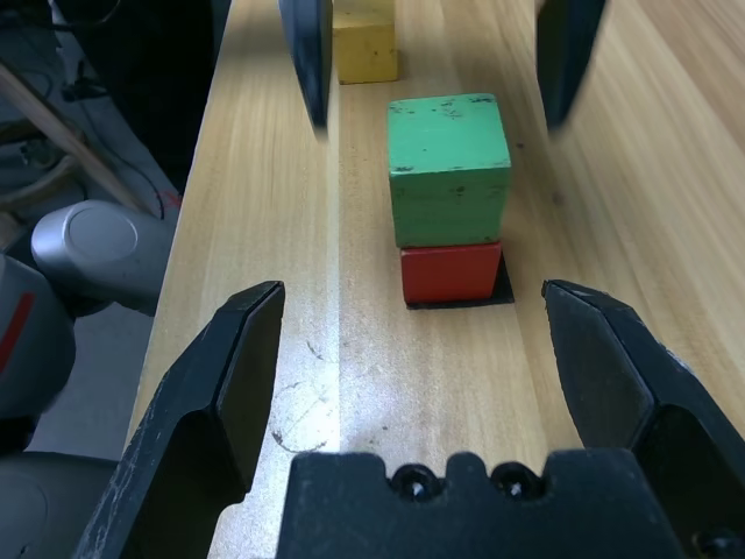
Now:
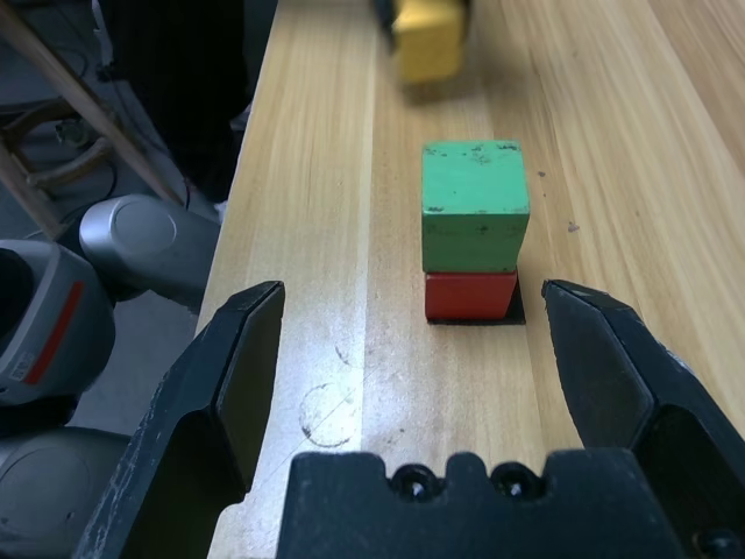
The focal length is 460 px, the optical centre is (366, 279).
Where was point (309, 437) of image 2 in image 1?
[280, 443]
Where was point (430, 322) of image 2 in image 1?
[409, 306]
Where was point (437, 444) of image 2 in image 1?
[425, 440]
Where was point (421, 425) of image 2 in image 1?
[407, 421]
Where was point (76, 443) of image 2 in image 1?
[35, 468]
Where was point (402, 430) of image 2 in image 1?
[385, 428]
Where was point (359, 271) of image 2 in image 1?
[329, 258]
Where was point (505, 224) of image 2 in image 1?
[484, 181]
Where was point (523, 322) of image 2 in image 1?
[511, 299]
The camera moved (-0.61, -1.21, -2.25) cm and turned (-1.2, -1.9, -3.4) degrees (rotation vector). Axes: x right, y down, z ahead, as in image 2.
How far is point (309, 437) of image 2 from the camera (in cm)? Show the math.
Same point in image 1: (280, 443)
Lens distortion: small
With the camera's turn undone = (280, 443) rotated by (1.2, 1.9, 3.4) degrees = (287, 426)
Disparity in x = 287 - 309 = -22 px
Pixels from centre = 287 - 366 = -79 px
Depth = (focal length * move right - pixels from centre * move ahead) / disparity = (460 * (-0.61) - (-79) * (-2.25)) / (-22) = (-280.6 - 177.75) / (-22) = -458.35 / (-22) = 20.8 cm
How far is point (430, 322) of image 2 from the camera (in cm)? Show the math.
Same point in image 1: (409, 306)
Lens distortion: small
With the camera's turn undone = (409, 306) rotated by (1.2, 1.9, 3.4) degrees = (423, 299)
Disparity in y = 299 - 322 = -23 px
Pixels from centre = 299 - 279 = 20 px
Depth = (focal length * move down - pixels from centre * move ahead) / disparity = (460 * (-1.21) - 20 * (-2.25)) / (-23) = (-556.6 - (-45)) / (-23) = -511.6 / (-23) = 22.2 cm
